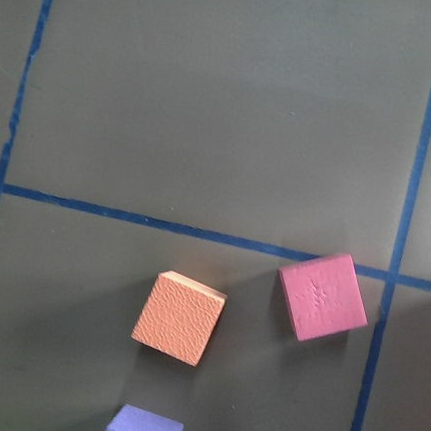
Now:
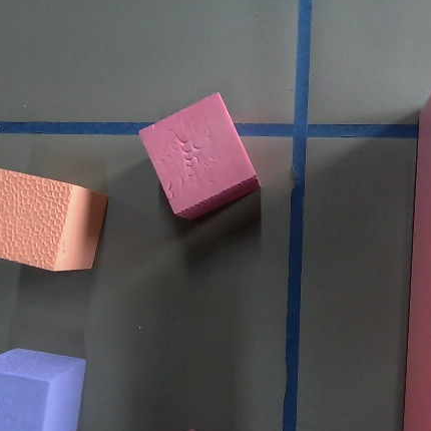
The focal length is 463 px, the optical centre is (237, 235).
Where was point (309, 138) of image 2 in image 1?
[397, 285]
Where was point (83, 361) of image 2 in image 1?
[182, 425]
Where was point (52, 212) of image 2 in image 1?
[202, 320]
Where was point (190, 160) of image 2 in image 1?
[318, 302]
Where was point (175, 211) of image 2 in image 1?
[299, 337]
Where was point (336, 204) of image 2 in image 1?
[408, 342]
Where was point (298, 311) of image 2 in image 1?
[362, 418]
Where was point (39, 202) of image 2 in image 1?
[193, 310]
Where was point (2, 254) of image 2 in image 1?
[155, 344]
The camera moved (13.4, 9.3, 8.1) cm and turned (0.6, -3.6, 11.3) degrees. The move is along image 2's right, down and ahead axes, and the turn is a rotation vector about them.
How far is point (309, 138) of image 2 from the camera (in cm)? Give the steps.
Match in image 1: (397, 285)
Lens distortion: small
Without the rotation = (397, 285) rotated by (-0.6, 3.6, -11.3) degrees = (438, 255)
Shift in x = 438 - 309 = 129 px
Pixels from centre = 438 - 237 = 201 px
Depth = (focal length × move right - pixels from centre × move ahead) / shift = (463 × 13.4 - 201 × 8.1) / 129 = (6204.2 - 1628.1) / 129 = 4576.1 / 129 = 35.5 cm
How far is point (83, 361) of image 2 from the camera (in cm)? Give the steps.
Match in image 1: (182, 425)
Lens distortion: small
Without the rotation = (182, 425) rotated by (-0.6, 3.6, -11.3) degrees = (250, 434)
Shift in x = 250 - 83 = 167 px
Pixels from centre = 250 - 237 = 13 px
Depth = (focal length × move right - pixels from centre × move ahead) / shift = (463 × 13.4 - 13 × 8.1) / 167 = (6204.2 - 105.3) / 167 = 6098.9 / 167 = 36.5 cm
